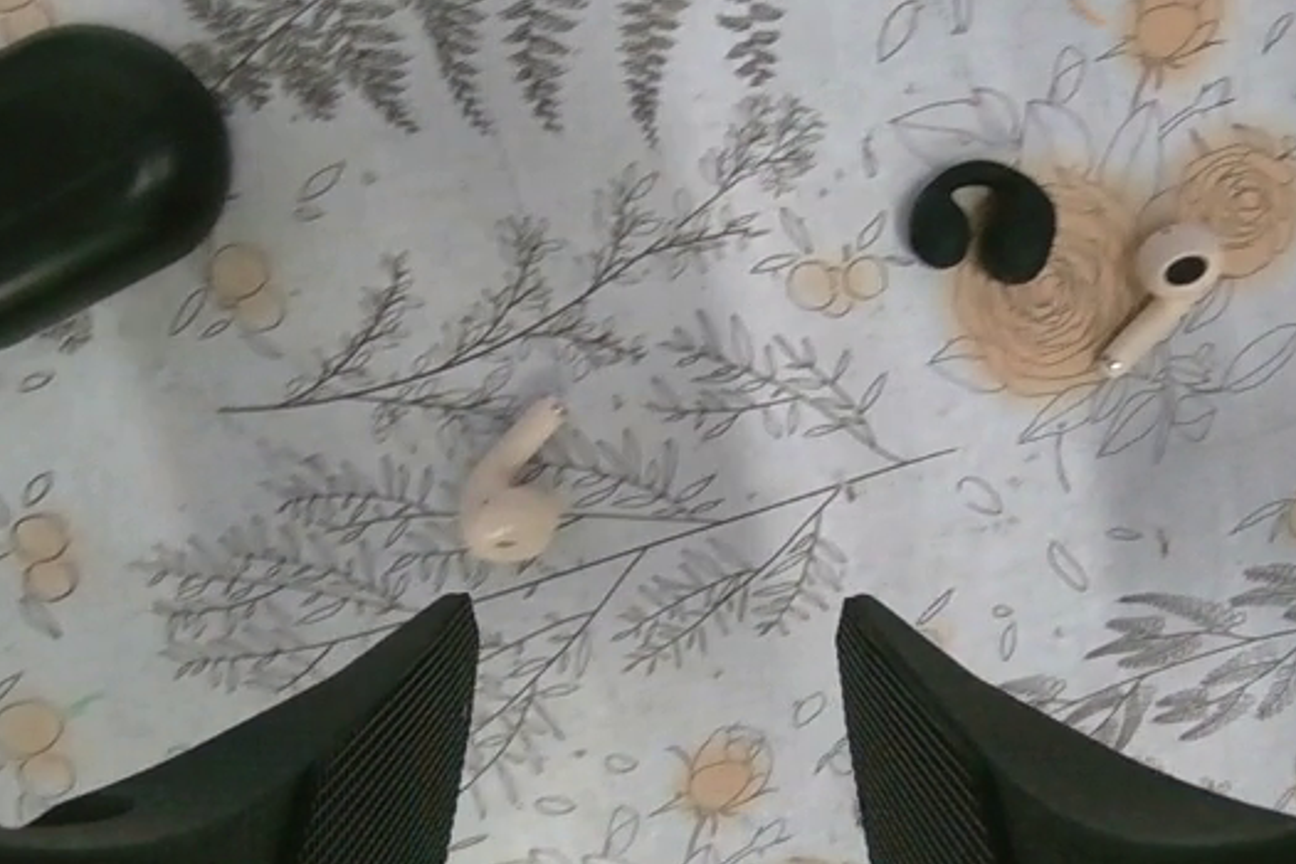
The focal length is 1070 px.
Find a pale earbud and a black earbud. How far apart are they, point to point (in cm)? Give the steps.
Pale earbud: at (507, 512), depth ~ 20.1 cm
Black earbud: at (1015, 235), depth ~ 19.5 cm
Offset in the image plane ~ 10.7 cm
Depth offset = 20.1 - 19.5 = 0.6 cm
Straight-line distance = sqrt(offset in the image plane**2 + depth offset**2) = sqrt(10.7**2 + 0.6**2) = 10.7 cm
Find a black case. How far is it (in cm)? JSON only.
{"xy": [20, 191], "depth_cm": 16.2}
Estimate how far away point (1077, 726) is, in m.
0.224
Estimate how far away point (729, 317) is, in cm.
20.2
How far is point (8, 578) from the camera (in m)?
0.193
